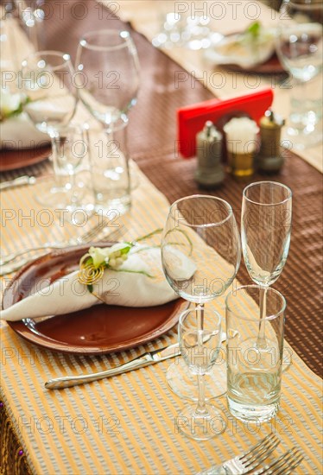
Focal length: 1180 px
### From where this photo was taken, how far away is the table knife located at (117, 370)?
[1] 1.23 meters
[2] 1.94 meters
1

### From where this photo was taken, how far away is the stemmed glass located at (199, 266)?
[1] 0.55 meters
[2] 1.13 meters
2

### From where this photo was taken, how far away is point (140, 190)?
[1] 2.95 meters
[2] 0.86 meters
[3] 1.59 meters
3

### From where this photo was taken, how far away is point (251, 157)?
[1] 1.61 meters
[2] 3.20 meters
1

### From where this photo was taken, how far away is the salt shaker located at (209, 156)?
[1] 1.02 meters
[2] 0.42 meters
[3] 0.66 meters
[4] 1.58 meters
4

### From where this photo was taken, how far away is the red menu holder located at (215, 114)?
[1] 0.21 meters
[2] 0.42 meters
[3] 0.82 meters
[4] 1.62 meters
4

